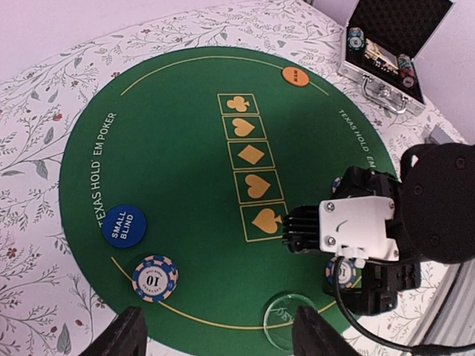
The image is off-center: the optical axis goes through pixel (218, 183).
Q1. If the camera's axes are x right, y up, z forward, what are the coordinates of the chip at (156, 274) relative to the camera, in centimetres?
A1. (-5.8, -8.5, 23.8)

